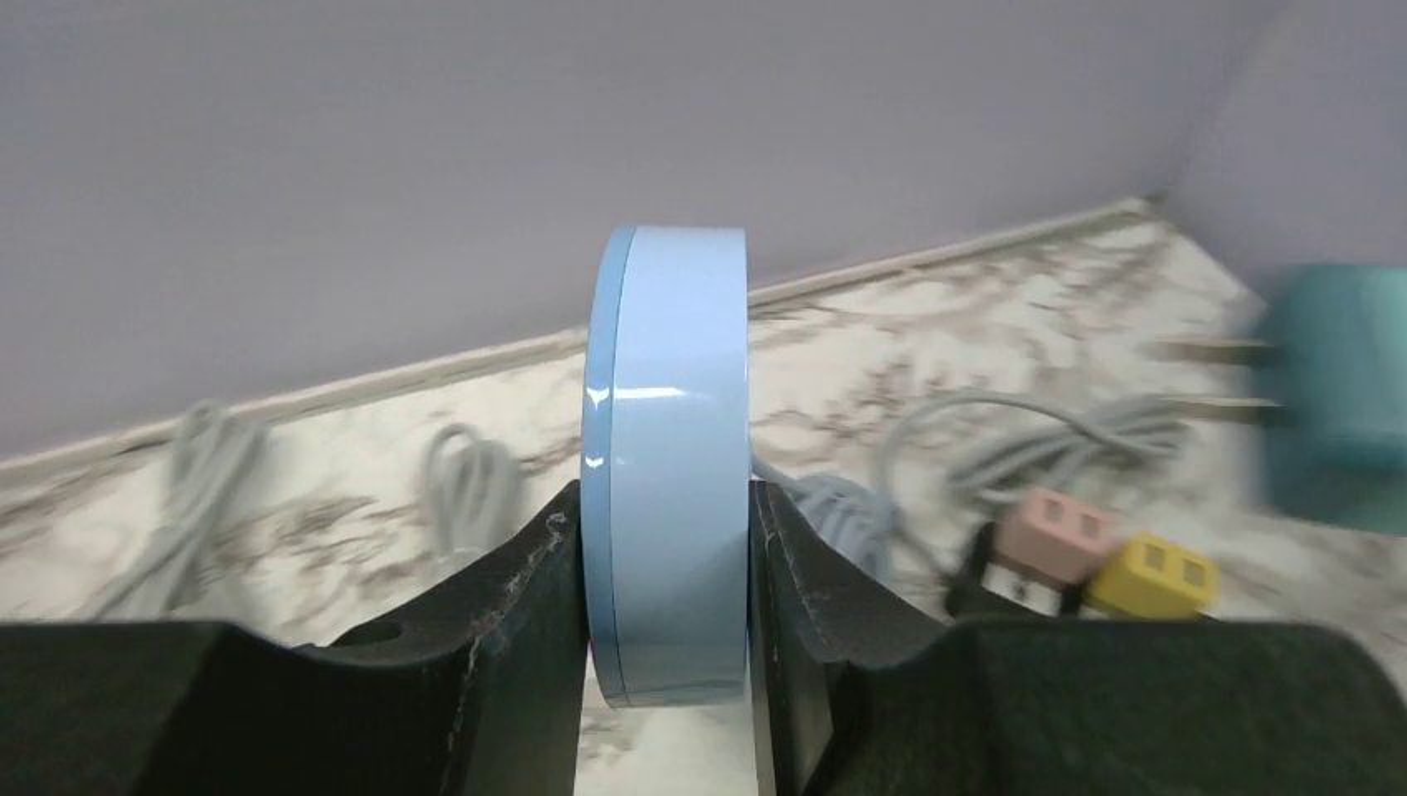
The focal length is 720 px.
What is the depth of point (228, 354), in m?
0.414
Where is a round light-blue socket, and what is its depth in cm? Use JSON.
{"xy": [666, 448], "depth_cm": 11.7}
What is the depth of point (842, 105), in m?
0.451
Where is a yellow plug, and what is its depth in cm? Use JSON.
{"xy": [1155, 581], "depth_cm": 32.8}
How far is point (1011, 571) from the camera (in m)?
0.374
